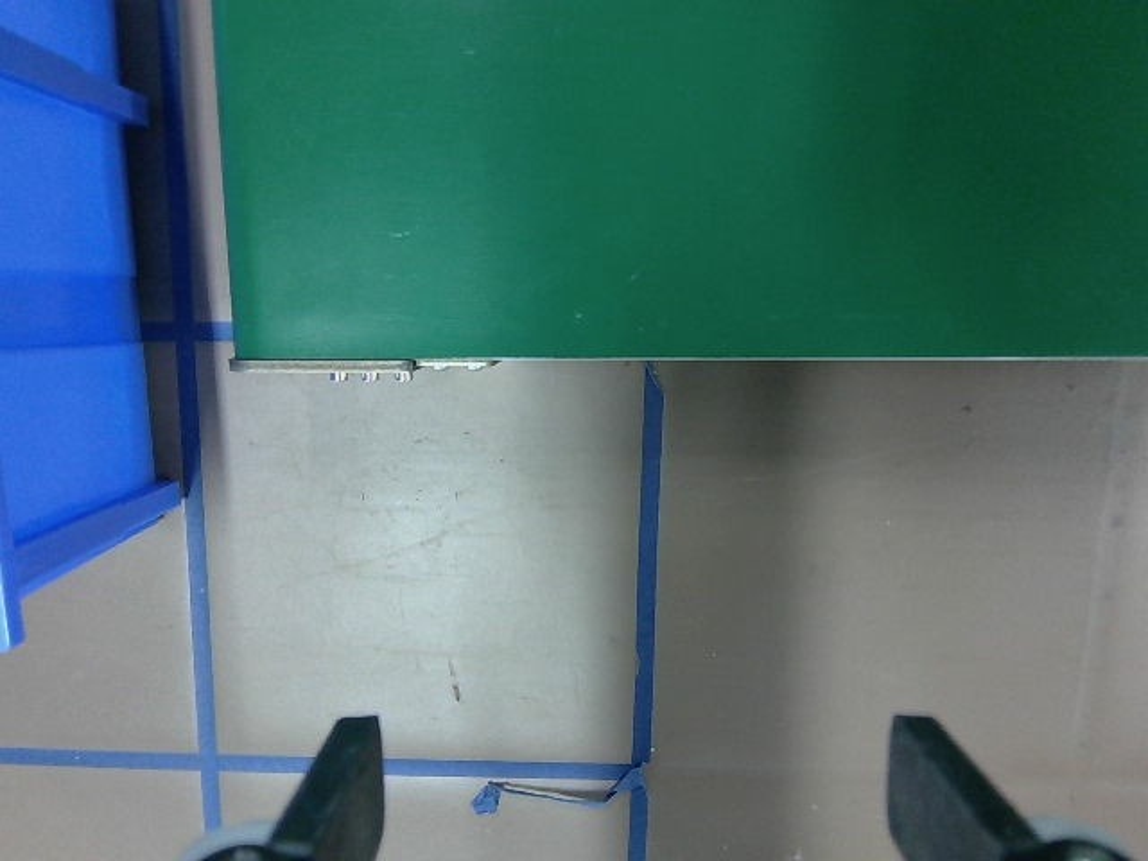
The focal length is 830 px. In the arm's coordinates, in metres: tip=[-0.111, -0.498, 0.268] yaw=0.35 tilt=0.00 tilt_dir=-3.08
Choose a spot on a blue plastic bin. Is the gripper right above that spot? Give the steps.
Blue plastic bin: at (81, 488)
Going straight down, the gripper lands at: (609, 485)
Offset right in the image ≈ -0.234 m
Offset up in the image ≈ 0.016 m
Image right, in the arm's axes = (cos(yaw), sin(yaw)) = (cos(0.35), sin(0.35)) = (0.939, 0.343)
Image up, in the arm's axes = (-sin(yaw), cos(yaw)) = (-0.343, 0.939)
Move = offset right · image right + offset up · image up = -0.234 · (0.939, 0.343) + 0.016 · (-0.343, 0.939) = (-0.225, -0.065) m
Goal = tip + move = (-0.111, -0.498) + (-0.225, -0.065) = (-0.336, -0.563) m
Distance to move = √((-0.225)² + (-0.065)²) = 0.234 m
Lined up (within 0.02 m)? 0.234 ≥ 0.02, so no
